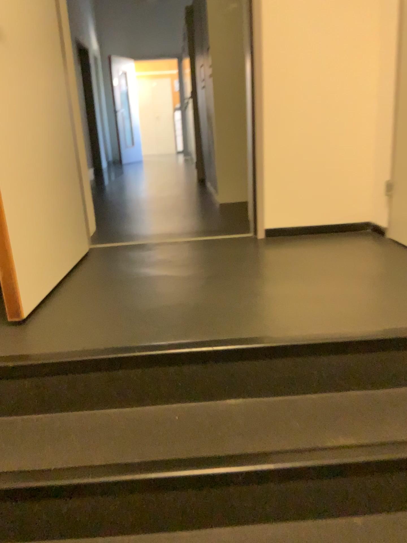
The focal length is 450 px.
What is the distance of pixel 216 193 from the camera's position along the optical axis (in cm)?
395

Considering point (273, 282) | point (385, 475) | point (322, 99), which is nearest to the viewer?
point (385, 475)

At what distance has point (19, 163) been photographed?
146cm

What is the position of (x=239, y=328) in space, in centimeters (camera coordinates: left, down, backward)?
(-11, 19, -135)

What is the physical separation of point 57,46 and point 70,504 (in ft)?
5.90

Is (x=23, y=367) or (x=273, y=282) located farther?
(x=273, y=282)

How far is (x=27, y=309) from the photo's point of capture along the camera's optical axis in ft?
4.97

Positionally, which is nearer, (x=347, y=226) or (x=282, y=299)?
(x=282, y=299)

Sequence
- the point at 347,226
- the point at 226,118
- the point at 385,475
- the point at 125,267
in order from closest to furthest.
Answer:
the point at 385,475 < the point at 125,267 < the point at 347,226 < the point at 226,118

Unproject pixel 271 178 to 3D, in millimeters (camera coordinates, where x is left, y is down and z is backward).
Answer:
(-355, -451, -2348)

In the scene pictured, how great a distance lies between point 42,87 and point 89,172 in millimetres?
1073

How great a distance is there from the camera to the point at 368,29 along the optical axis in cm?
215

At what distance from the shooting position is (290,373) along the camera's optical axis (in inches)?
50.2

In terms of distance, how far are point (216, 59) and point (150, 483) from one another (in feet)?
10.3

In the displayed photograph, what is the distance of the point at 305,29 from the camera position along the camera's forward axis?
7.05 ft

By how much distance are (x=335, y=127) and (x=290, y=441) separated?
168 cm

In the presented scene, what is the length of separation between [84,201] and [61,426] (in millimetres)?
1389

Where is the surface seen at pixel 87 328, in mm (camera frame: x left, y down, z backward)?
(362, 198, -1422)

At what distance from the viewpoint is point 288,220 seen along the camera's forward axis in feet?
7.93

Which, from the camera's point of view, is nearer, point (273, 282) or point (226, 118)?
point (273, 282)

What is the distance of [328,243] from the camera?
2.22 meters

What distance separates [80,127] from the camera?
2527 mm

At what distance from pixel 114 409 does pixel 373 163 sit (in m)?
1.79
